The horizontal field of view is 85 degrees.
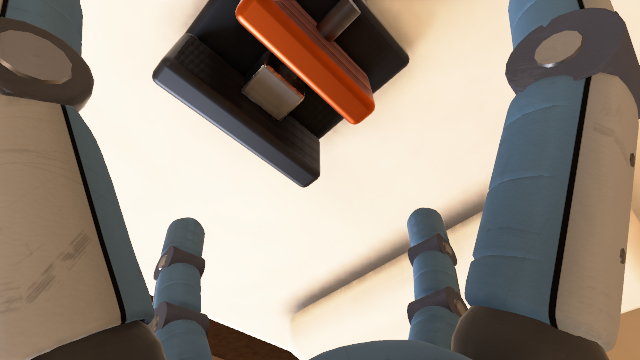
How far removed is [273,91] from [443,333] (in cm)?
26.5

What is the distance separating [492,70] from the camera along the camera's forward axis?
0.388 m

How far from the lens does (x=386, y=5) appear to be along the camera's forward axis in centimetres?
34.4

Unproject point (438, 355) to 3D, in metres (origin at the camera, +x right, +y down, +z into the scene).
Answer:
(0.012, 0.017, 0.034)

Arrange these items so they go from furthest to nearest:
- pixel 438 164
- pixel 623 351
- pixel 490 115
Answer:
pixel 623 351, pixel 438 164, pixel 490 115

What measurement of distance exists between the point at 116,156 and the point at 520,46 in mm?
501

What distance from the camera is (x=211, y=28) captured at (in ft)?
1.076

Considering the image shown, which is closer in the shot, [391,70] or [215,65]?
[215,65]

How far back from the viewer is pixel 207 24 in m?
0.326

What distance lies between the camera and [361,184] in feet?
1.632

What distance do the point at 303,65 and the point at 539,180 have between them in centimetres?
25.2

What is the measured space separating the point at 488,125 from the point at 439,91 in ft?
0.280

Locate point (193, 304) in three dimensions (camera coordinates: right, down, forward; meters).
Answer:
(-0.049, 0.048, 0.135)

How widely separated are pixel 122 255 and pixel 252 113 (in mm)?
286

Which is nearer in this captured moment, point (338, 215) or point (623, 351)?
point (338, 215)

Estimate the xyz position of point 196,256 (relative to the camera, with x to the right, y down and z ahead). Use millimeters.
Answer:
(-57, 35, 161)

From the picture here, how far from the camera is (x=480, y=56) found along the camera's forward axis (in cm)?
37.8

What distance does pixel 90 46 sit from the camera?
0.368 metres

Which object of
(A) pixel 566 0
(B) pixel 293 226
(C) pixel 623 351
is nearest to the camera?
(A) pixel 566 0

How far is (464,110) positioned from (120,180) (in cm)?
46.7

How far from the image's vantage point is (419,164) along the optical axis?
47.5 cm

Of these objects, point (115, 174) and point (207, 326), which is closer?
point (207, 326)

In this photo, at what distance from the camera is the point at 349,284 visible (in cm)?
62.7
